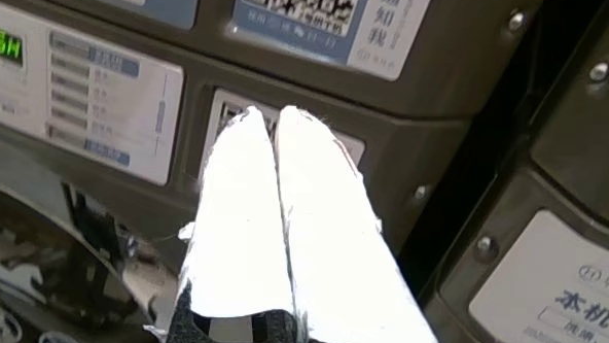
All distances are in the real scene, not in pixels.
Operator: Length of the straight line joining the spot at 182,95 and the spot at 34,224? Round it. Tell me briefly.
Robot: Estimated: 25 cm.
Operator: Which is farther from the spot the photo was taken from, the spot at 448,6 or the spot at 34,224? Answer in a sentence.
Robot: That would be the spot at 34,224.
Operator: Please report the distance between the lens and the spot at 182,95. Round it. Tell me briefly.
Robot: Roughly 42 cm.
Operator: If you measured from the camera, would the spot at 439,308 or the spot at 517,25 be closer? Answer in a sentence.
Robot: The spot at 517,25 is nearer the lens.
